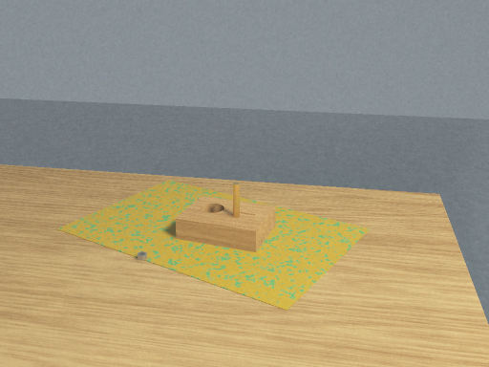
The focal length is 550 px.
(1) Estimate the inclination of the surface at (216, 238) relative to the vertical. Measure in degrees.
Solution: 0
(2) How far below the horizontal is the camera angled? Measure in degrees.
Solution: 20
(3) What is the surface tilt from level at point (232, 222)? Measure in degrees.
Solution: 3
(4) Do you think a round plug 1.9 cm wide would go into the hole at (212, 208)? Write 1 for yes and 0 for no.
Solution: 1
